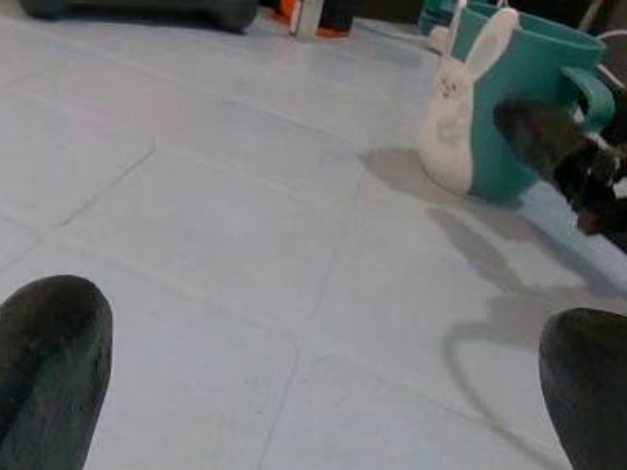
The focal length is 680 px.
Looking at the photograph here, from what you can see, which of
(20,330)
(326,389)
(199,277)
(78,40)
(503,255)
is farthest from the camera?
(78,40)

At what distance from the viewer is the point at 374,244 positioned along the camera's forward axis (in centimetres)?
31.6

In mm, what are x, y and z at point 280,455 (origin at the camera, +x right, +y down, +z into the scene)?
(-9, 63, 188)

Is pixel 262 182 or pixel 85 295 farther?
pixel 262 182

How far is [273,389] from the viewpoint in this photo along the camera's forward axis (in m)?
0.21

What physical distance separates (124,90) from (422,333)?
25.9 centimetres

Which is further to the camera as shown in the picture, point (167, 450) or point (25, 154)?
point (25, 154)

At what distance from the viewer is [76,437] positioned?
8.4 centimetres

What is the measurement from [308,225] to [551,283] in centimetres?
11.9

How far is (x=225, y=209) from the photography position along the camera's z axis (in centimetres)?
31.2

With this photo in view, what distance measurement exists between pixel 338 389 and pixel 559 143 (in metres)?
0.15

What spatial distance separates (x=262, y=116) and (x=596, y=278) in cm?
22.0

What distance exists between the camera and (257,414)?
200mm

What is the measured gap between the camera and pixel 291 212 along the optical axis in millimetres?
325

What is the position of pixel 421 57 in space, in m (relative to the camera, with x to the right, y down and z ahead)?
(0.109, -0.181, 0.706)

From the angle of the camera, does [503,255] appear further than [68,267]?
Yes

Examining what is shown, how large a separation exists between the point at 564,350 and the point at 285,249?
204 millimetres

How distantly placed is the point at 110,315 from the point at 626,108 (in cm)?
27.0

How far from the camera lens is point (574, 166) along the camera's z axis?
0.29m

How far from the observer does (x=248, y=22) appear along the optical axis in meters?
0.61

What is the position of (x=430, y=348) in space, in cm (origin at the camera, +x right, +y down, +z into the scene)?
(4.4, 4.3, 25.3)

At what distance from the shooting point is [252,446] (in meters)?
0.19

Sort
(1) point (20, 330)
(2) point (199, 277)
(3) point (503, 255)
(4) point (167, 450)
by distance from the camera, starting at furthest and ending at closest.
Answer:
(3) point (503, 255)
(2) point (199, 277)
(4) point (167, 450)
(1) point (20, 330)
